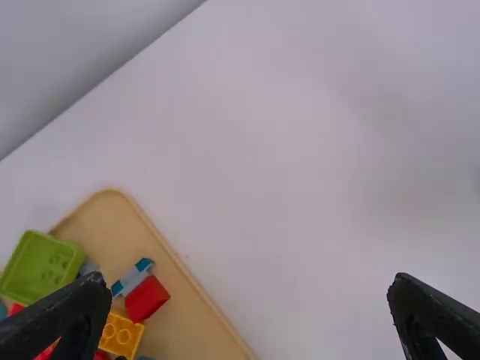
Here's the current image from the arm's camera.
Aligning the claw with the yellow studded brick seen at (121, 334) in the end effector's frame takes twelve centimetres left and eighteen centimetres down.
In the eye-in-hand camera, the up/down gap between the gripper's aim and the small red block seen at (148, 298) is fifteen centimetres down.
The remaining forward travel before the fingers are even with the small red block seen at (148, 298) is thirteen centimetres.
